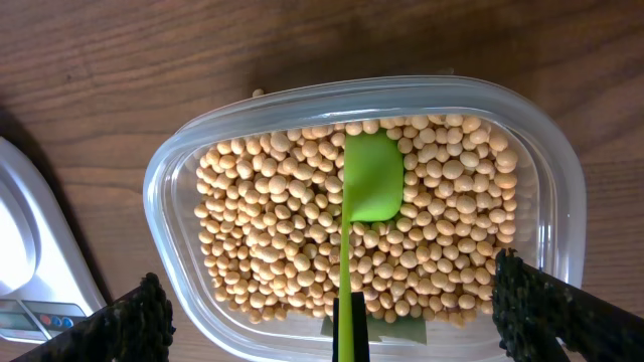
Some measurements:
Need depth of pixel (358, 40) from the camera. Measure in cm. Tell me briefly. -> The depth is 16.2 centimetres.
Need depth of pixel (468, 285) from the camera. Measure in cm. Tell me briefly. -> The depth is 13.8 centimetres.
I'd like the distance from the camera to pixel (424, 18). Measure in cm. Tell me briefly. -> Around 15.2 centimetres.
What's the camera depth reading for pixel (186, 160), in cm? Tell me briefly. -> About 13.4 centimetres.
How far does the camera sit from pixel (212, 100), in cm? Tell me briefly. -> Roughly 19.3 centimetres.
